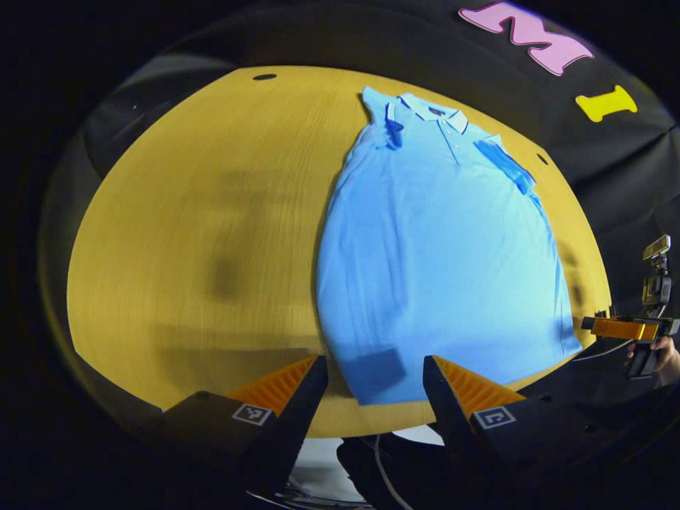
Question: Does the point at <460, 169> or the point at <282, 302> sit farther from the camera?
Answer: Seen from the camera, of the point at <460, 169> and the point at <282, 302> the further one is the point at <460, 169>.

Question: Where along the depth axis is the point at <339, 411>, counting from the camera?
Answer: The z-distance from the camera to the point at <339, 411> is 0.132m.

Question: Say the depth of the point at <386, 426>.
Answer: By my estimate, the point at <386, 426> is 0.130m from the camera.

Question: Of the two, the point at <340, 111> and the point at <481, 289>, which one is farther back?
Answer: For the point at <340, 111> versus the point at <481, 289>, the deeper object is the point at <340, 111>.

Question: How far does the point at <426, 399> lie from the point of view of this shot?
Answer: By my estimate, the point at <426, 399> is 0.143m from the camera.

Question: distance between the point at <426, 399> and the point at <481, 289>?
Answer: The distance separating the point at <426, 399> and the point at <481, 289> is roughly 0.133m.

